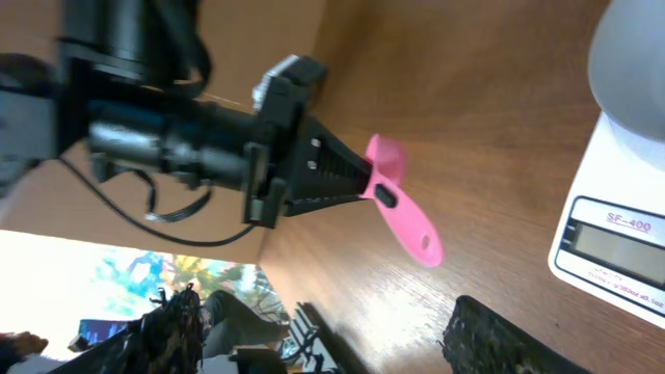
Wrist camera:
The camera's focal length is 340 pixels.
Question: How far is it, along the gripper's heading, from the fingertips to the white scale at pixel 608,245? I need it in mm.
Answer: 112 millimetres

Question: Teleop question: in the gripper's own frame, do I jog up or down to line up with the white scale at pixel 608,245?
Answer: down

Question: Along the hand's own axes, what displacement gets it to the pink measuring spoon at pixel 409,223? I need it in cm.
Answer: right by 4.2 centimetres, then down by 2.1 centimetres, then forward by 8.2 centimetres

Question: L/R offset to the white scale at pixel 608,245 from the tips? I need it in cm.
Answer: right by 18.1 centimetres

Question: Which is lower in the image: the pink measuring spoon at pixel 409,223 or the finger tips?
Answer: the finger tips

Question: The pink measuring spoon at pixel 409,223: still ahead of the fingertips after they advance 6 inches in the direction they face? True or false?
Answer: false

